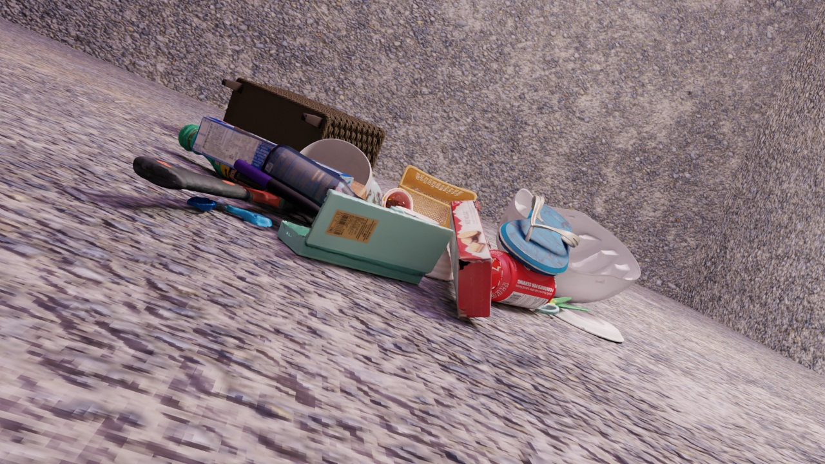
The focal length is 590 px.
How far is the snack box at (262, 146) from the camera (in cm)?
83.0
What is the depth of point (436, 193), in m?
1.35
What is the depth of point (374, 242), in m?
0.67
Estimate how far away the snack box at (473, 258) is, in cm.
78.4
